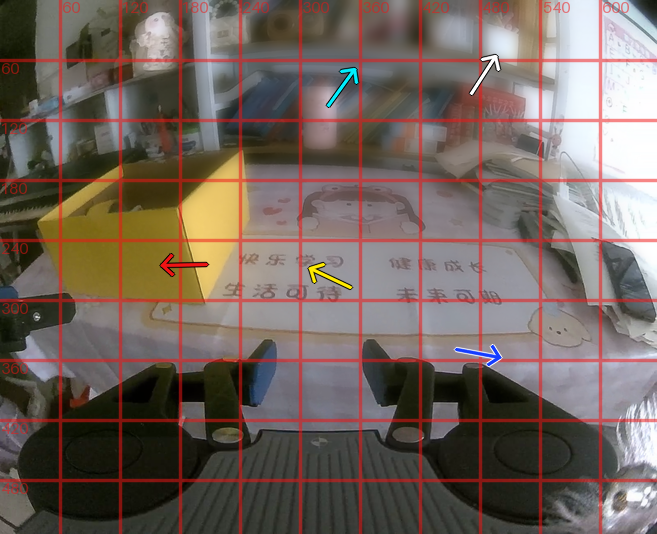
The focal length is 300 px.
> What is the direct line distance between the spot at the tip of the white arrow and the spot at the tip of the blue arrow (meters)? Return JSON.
{"estimate_m": 0.706}
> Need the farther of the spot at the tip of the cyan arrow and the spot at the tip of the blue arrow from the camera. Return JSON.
{"estimate": "spot at the tip of the cyan arrow"}
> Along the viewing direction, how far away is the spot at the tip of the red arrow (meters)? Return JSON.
{"estimate_m": 0.298}
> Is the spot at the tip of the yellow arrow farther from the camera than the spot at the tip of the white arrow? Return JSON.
{"estimate": false}
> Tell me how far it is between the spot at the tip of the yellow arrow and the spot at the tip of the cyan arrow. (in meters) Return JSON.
{"estimate_m": 0.587}
